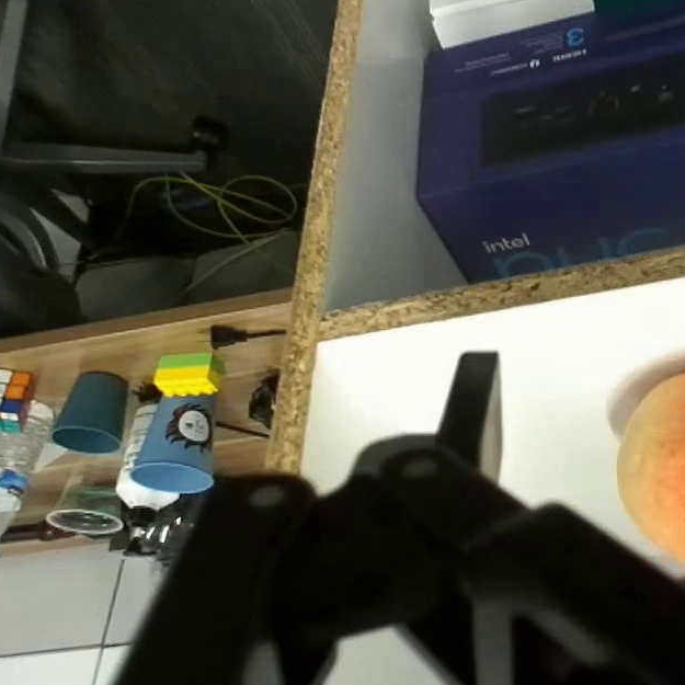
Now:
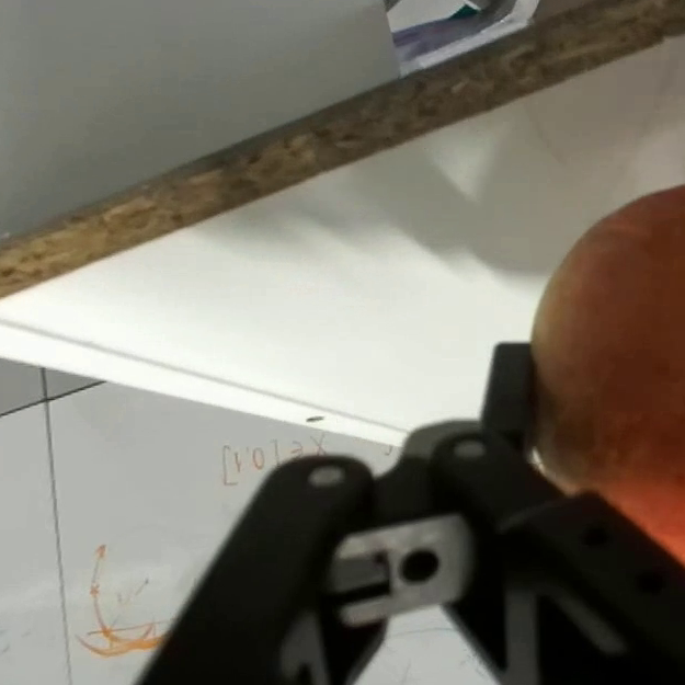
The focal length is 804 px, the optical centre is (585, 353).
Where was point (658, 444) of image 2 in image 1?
moved
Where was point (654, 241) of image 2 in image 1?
moved
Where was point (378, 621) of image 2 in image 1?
on the gripper
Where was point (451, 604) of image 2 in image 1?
on the gripper
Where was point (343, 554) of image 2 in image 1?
on the gripper
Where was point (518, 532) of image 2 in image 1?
on the gripper
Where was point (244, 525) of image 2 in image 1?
on the gripper
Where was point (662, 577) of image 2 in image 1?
on the gripper
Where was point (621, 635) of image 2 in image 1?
on the gripper
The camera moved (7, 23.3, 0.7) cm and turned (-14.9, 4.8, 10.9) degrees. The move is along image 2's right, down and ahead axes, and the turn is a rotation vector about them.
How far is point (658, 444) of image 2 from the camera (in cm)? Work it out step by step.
In image 1: it moved, so can't triangulate
Estimated depth: about 12.9 cm
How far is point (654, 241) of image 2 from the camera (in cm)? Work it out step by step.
In image 1: it moved, so can't triangulate
Estimated depth: about 13.5 cm
